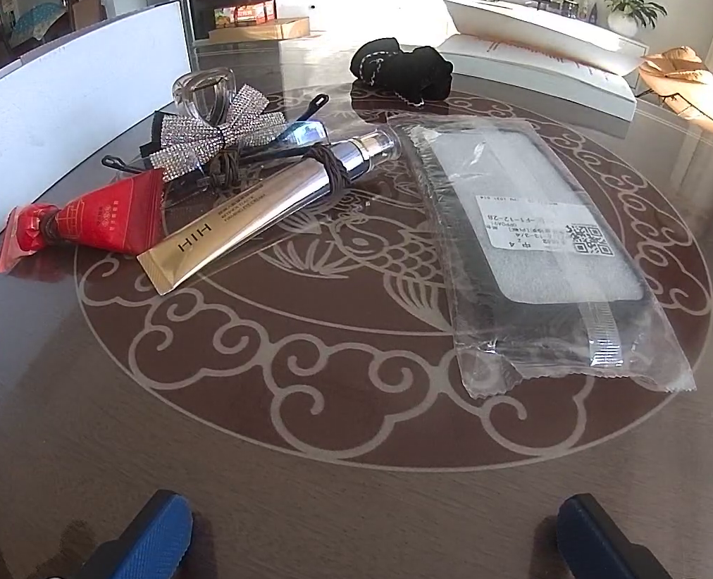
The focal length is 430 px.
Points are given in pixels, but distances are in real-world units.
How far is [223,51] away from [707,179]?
588mm

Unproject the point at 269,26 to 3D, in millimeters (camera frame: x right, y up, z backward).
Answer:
(-560, 1735, -2407)

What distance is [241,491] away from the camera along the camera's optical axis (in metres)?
0.111

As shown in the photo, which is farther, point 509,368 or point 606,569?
point 509,368

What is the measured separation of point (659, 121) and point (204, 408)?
494mm

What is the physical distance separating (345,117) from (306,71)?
148mm

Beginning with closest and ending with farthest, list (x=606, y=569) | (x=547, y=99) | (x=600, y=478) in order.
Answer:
(x=606, y=569)
(x=600, y=478)
(x=547, y=99)

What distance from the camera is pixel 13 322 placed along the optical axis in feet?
0.549

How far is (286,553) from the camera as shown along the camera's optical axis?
98 millimetres

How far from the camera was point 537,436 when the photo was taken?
120 mm

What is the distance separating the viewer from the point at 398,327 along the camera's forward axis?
0.502 ft

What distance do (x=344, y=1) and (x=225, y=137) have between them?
2863 millimetres

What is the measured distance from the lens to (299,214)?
0.676 ft

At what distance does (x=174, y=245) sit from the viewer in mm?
182

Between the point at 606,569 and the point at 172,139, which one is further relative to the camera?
the point at 172,139

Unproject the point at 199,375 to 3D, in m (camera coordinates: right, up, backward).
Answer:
(-0.054, -0.028, -0.141)

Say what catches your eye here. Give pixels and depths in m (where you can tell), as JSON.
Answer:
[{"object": "rhinestone bow", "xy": [208, 134], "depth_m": 0.230}, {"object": "black scrunchie", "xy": [402, 67], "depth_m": 0.308}, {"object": "clear bag", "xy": [540, 254]}]

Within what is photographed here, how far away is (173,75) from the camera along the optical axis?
0.354 m
